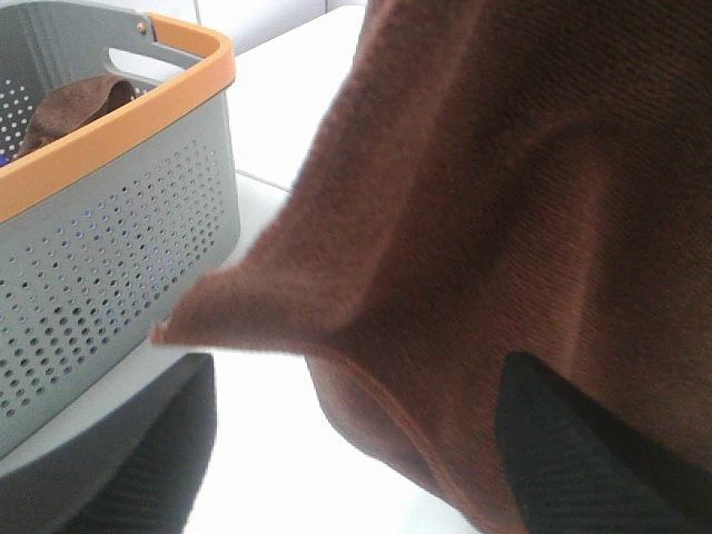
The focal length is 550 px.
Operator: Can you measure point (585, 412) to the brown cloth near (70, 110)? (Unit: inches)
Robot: It's about 21.7 in.
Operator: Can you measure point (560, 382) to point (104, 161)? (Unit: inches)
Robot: It's about 12.2 in.
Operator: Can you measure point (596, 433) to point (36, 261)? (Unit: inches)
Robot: It's about 12.9 in.
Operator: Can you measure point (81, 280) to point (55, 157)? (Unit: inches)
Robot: It's about 3.5 in.
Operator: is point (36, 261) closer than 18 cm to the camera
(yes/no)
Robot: no
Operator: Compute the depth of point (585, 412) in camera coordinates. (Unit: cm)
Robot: Approximately 9.1 cm.
